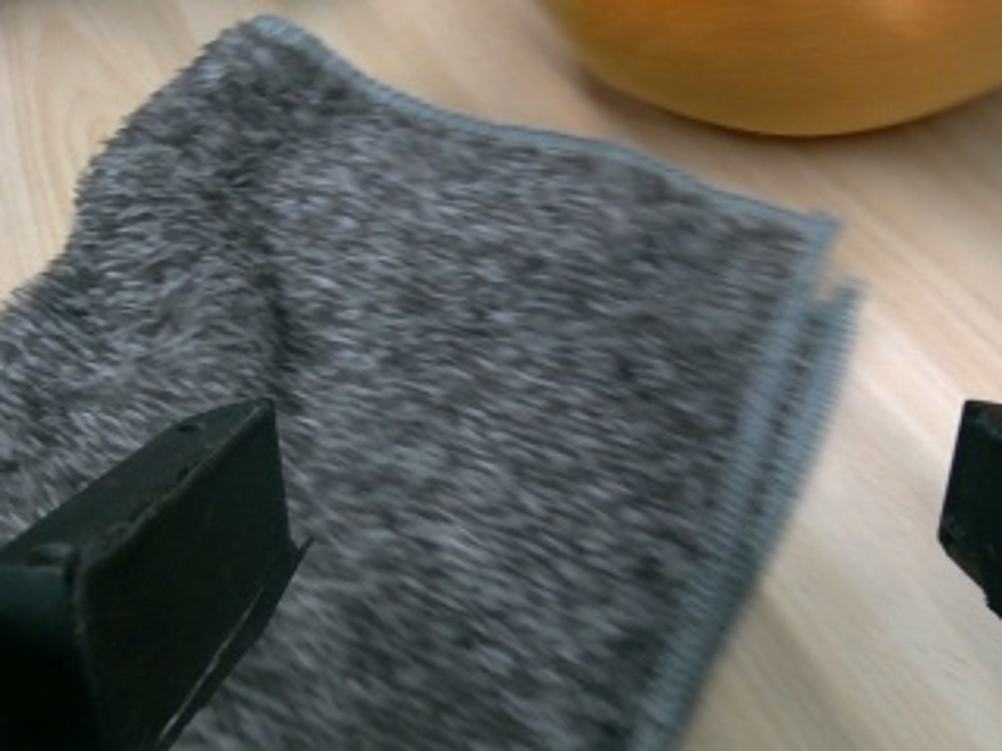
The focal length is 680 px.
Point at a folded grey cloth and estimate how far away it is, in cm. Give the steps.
Location: (424, 436)
Endpoints: (8, 304), (753, 573)
Size in the image = √((753 − 8)² + (573 − 304)²) = 792 px
Actual size ≈ 17.2 cm
Distance = focal length × actual size ÷ size in the image = 680 × 17.2 ÷ 792 = 14.8 cm
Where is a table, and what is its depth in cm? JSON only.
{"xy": [984, 267], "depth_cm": 15.5}
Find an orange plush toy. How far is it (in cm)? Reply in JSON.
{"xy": [831, 54], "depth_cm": 13.4}
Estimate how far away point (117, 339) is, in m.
0.149
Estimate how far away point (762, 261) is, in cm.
15.3
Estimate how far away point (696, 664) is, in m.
0.122
